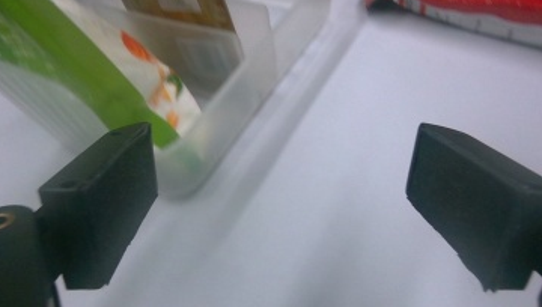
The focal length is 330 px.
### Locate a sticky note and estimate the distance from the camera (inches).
not visible

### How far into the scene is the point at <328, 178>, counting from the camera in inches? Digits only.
7.5

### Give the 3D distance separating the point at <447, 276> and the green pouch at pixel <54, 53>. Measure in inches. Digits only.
7.4

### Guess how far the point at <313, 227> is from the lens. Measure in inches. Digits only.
6.8

